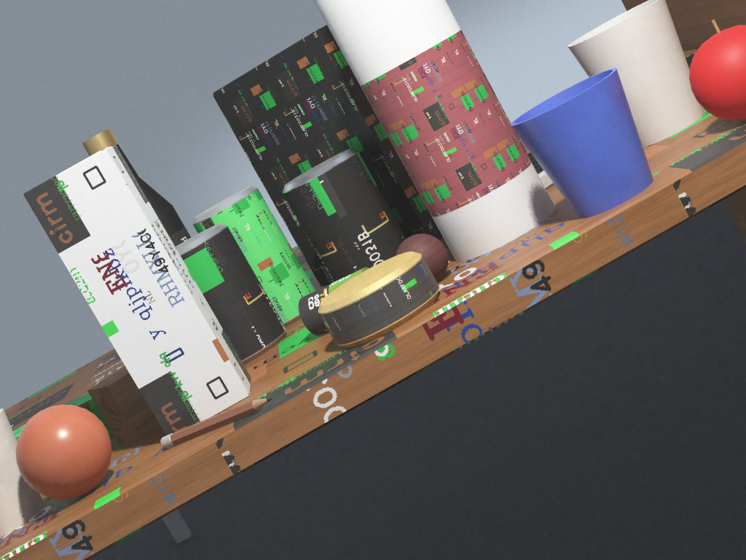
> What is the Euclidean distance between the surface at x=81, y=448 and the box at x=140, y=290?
about 119 mm
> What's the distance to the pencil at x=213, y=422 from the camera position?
about 945 mm
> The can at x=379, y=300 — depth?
about 942 mm
